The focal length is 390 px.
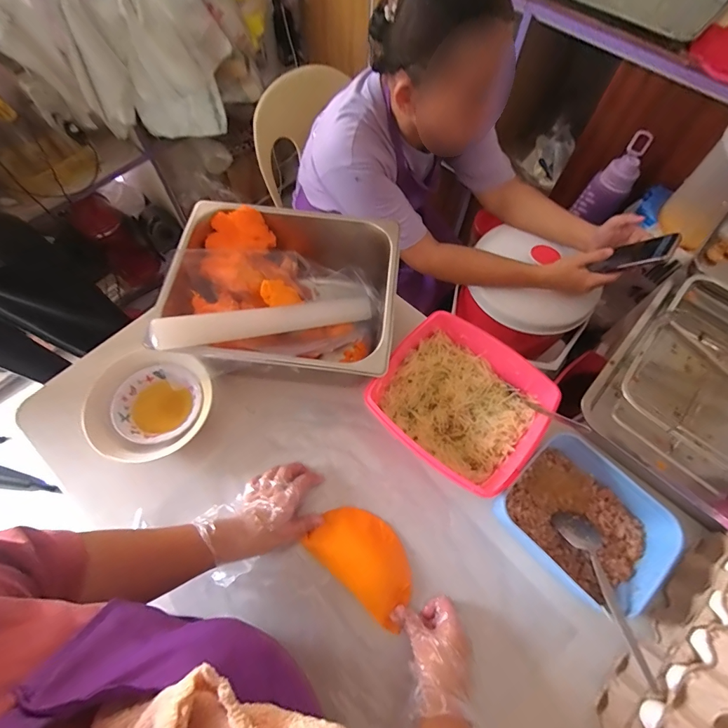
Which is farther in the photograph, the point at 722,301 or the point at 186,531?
the point at 722,301

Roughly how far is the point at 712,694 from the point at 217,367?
626 millimetres

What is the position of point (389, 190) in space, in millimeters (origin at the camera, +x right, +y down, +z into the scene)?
(47, -319, 715)

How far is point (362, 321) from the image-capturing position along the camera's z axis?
26.19 inches

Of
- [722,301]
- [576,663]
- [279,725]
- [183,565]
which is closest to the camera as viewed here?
[279,725]

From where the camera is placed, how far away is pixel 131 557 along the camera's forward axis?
41.2 cm

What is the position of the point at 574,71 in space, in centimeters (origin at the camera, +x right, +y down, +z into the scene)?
(60.1, -83.2, 111.0)

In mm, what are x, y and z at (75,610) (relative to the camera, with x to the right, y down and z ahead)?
(-188, 161, 254)

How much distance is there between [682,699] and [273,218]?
30.79 inches

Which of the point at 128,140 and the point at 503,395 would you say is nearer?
the point at 503,395

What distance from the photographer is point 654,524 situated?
1.692ft

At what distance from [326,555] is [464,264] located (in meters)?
0.57

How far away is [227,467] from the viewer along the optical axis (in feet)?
1.91

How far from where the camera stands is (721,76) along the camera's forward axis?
69.8 cm

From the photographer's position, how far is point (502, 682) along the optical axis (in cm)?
48.4

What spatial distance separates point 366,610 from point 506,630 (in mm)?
181

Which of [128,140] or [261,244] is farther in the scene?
[128,140]

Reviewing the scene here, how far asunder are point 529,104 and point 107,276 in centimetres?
155.4

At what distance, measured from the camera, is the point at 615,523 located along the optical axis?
0.55 metres

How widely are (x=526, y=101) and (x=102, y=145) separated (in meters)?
1.30

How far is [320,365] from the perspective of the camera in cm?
50.4

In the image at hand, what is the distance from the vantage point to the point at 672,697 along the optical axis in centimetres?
39.7

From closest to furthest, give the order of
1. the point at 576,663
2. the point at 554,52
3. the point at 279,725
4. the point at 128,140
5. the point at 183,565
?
the point at 279,725 → the point at 183,565 → the point at 576,663 → the point at 554,52 → the point at 128,140
